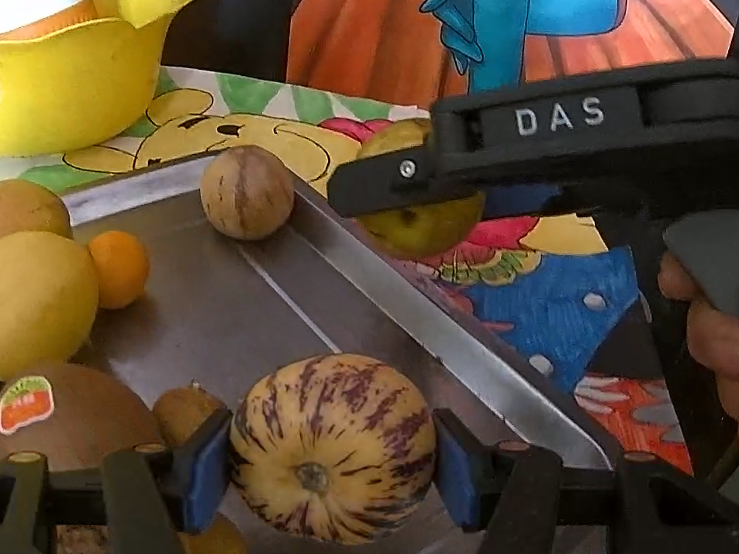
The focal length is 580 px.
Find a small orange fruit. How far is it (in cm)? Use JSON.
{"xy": [117, 269], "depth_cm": 23.0}
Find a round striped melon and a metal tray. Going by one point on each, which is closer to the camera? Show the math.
Round striped melon: at (333, 446), depth ≈ 11.9 cm
Metal tray: at (388, 280), depth ≈ 26.0 cm
Compare the depths: 11.9 < 26.0
Closer to the camera: round striped melon
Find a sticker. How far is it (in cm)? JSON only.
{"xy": [27, 405], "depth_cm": 13.9}
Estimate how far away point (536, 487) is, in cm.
8.3
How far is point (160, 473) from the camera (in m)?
0.102
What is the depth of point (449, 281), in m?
0.270
